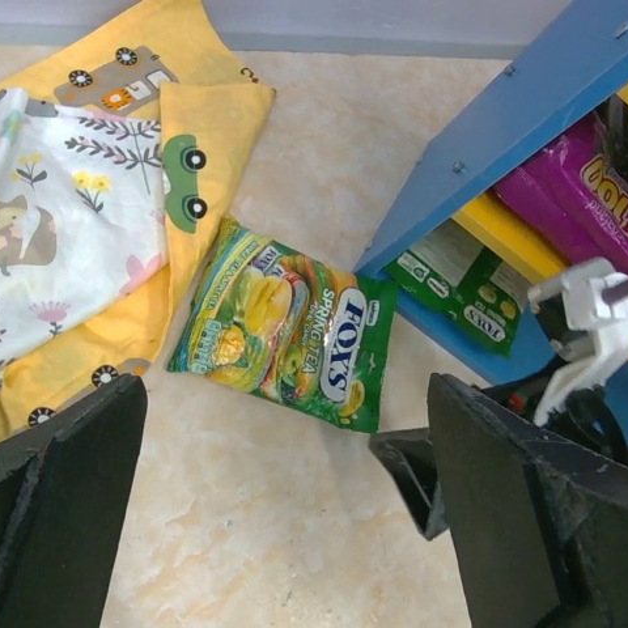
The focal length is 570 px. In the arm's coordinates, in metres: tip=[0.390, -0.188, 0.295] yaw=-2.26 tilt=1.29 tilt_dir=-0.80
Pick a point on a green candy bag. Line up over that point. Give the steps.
Green candy bag: at (289, 323)
Where the gripper would land: (142, 489)
Error right in the picture ≈ 0.096 m
Error up in the picture ≈ 0.123 m
Picture right, in the arm's axes = (cos(yaw), sin(yaw)) = (cos(-2.26), sin(-2.26)) = (-0.636, -0.772)
Picture up, in the arm's axes = (-sin(yaw), cos(yaw)) = (0.772, -0.636)
Move = error right * picture right + error up * picture up = 0.096 * (-0.636, -0.772) + 0.123 * (0.772, -0.636) = (0.034, -0.152) m
Goal = tip + move = (0.390, -0.188) + (0.034, -0.152) = (0.424, -0.340) m
Distance to move = sqrt(0.034^2 + (-0.152)^2) = 0.156 m
Lined up already (within 0.02 m)? 0.156 >= 0.02, so no
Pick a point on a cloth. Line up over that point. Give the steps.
Cloth: at (12, 183)
Where the gripper would land: (142, 489)
Error right in the picture ≈ -0.115 m
Error up in the picture ≈ 0.199 m
Picture right, in the arm's axes = (cos(yaw), sin(yaw)) = (cos(-2.26), sin(-2.26)) = (-0.636, -0.772)
Picture up, in the arm's axes = (-sin(yaw), cos(yaw)) = (0.772, -0.636)
Move = error right * picture right + error up * picture up = -0.115 * (-0.636, -0.772) + 0.199 * (0.772, -0.636) = (0.227, -0.038) m
Goal = tip + move = (0.390, -0.188) + (0.227, -0.038) = (0.617, -0.226) m
Distance to move = sqrt(0.227^2 + (-0.038)^2) = 0.230 m
Lined up already (within 0.02 m)? 0.230 >= 0.02, so no
